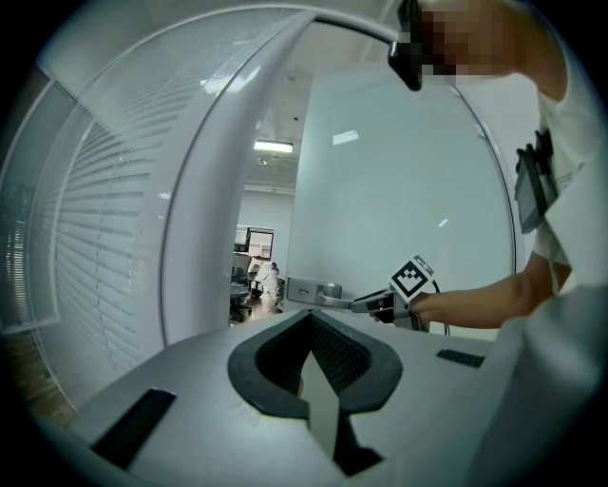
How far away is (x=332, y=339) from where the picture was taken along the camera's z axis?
0.076 metres

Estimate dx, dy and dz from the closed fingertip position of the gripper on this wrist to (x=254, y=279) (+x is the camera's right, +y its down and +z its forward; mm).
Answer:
(-1057, 725, 2698)

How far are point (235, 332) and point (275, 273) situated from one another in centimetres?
253.9

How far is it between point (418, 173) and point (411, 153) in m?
0.109

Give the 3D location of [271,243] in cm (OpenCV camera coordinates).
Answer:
(-96.0, 7.3, 399.4)

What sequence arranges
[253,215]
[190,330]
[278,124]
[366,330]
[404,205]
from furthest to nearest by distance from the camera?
[253,215] → [278,124] → [404,205] → [190,330] → [366,330]

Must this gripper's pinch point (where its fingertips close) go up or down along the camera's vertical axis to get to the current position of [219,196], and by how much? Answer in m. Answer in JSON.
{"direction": "up", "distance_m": 0.094}

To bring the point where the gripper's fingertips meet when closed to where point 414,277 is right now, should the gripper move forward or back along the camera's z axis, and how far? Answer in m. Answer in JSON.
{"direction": "forward", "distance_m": 0.135}

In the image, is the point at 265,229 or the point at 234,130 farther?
the point at 265,229

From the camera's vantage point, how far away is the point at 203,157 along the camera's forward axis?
100mm

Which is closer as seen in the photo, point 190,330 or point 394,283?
point 190,330

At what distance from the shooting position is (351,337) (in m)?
0.065

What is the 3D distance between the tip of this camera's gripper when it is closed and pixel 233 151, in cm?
16.4

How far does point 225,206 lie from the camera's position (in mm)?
124

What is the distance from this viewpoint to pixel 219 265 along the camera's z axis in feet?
0.398

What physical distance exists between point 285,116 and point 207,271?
304.7 cm

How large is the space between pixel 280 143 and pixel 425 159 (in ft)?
7.118

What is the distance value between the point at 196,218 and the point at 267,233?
402.8 cm

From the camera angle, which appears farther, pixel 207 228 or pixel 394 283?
pixel 394 283

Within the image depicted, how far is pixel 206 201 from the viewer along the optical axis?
4.14 inches

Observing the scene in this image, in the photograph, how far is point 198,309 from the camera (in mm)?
98

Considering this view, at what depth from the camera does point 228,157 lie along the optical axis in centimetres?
11.7

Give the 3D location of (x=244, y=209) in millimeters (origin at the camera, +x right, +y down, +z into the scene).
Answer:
(-1729, -907, 3874)

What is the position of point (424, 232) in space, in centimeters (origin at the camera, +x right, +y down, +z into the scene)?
(46.1, -3.4, 46.2)

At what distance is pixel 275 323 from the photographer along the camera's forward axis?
8.3 cm

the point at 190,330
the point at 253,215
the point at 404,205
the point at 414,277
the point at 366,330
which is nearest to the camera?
the point at 366,330

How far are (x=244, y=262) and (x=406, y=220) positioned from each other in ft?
8.812
